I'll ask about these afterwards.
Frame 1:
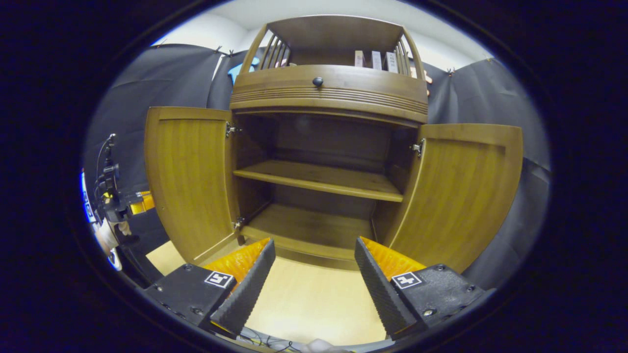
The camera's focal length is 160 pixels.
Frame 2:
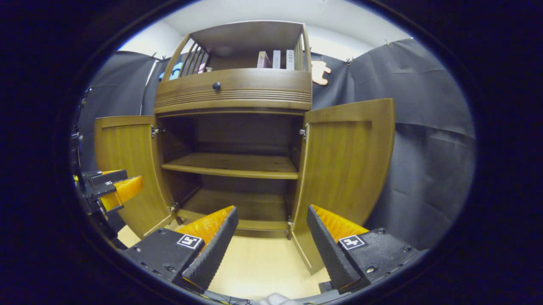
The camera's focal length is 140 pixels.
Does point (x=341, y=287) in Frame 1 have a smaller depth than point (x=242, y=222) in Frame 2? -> Yes.
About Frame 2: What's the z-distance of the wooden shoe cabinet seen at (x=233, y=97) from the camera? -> 315 millimetres.
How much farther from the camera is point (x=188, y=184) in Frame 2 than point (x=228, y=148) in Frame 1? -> 181 millimetres.
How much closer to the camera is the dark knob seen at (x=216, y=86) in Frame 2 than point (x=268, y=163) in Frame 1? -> 276 millimetres.
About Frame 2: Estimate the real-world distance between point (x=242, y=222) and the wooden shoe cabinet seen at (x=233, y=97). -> 500 millimetres.
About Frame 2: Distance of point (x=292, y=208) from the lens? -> 438 millimetres.
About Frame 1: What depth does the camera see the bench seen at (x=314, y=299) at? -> 320 millimetres.
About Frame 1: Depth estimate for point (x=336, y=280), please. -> 404 millimetres.
